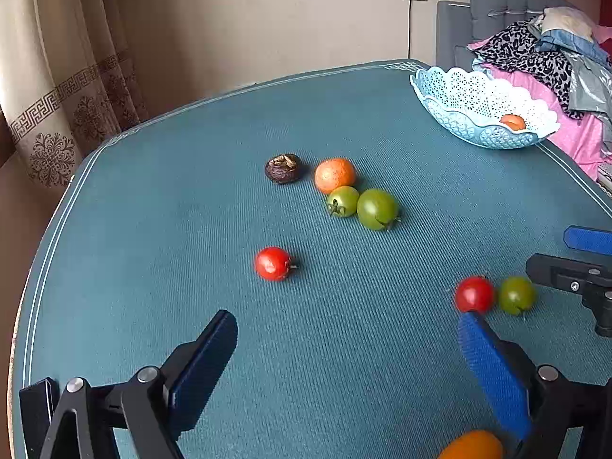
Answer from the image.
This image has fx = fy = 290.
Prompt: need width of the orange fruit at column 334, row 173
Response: approx. 3.8 cm

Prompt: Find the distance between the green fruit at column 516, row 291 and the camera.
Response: approx. 18.0 cm

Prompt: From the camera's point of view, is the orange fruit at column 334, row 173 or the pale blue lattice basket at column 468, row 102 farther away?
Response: the pale blue lattice basket

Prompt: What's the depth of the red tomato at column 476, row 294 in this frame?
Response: approx. 18.3 cm

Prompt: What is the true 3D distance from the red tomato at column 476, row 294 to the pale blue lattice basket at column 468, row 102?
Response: approx. 35.1 cm

